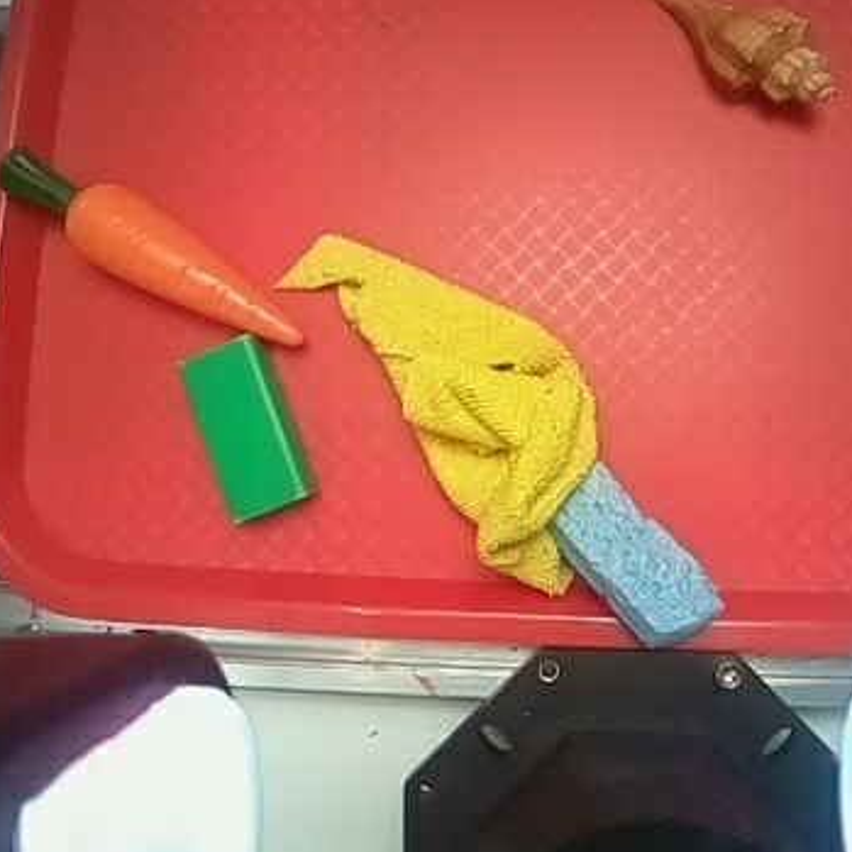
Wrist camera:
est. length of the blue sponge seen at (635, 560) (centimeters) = 6
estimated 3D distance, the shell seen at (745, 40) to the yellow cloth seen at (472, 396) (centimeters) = 16
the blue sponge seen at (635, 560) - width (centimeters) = 3
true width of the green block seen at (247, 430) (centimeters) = 3
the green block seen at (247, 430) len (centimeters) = 6
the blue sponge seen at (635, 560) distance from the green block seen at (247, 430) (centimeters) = 13
